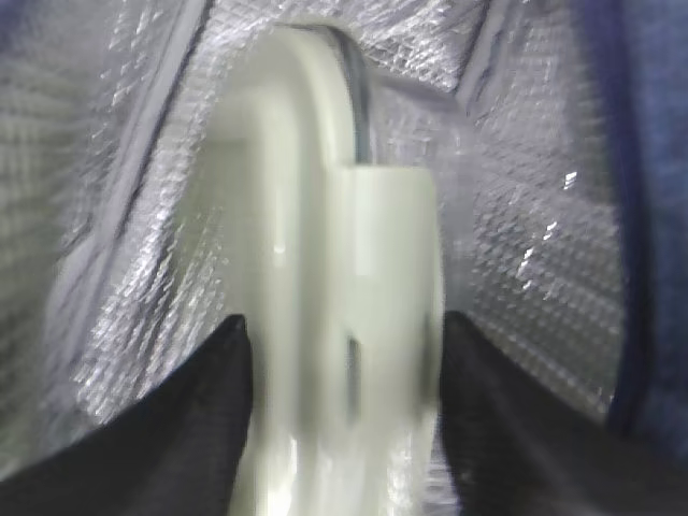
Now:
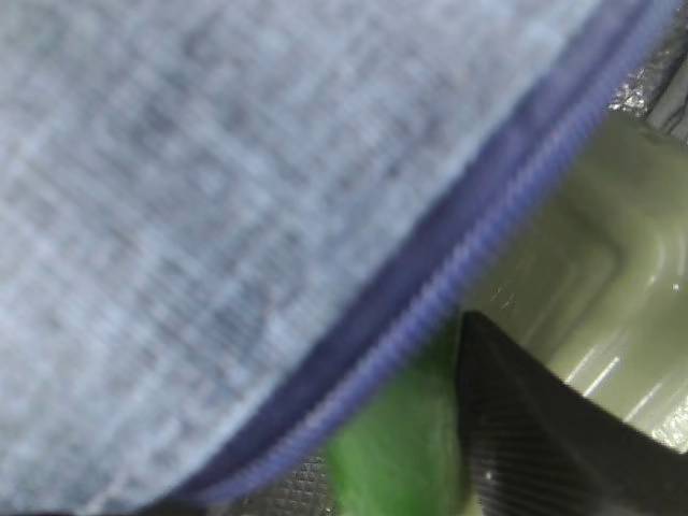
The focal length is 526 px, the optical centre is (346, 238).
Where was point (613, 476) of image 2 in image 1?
on the gripper
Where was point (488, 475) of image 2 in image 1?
on the gripper
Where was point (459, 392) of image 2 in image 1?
on the gripper
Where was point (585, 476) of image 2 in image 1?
on the gripper
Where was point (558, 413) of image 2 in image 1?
on the gripper
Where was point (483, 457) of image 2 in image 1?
on the gripper
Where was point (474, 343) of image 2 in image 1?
on the gripper
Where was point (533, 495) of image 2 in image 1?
on the gripper
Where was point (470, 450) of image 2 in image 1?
on the gripper
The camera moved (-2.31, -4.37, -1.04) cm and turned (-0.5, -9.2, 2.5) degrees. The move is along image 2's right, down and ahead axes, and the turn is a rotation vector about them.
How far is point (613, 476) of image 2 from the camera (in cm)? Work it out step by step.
In image 1: it moves with the camera, so can't triangulate
Estimated depth ≈ 6.2 cm
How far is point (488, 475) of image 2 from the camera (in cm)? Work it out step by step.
In image 1: it moves with the camera, so can't triangulate
Estimated depth ≈ 9.6 cm
